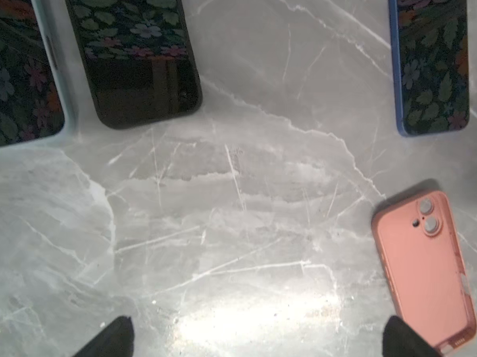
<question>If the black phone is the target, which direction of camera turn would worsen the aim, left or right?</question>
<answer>Right</answer>
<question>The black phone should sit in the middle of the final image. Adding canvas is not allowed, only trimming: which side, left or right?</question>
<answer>Right</answer>
